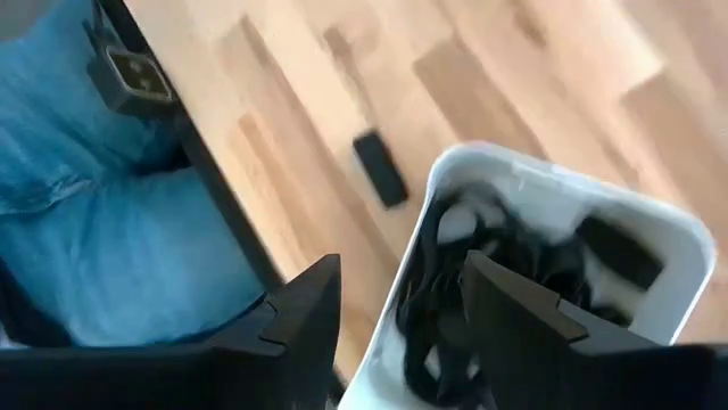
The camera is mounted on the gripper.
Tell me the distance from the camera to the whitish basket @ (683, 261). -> 0.18 metres.
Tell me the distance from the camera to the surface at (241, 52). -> 0.31 metres.
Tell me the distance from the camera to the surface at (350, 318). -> 0.30 metres.
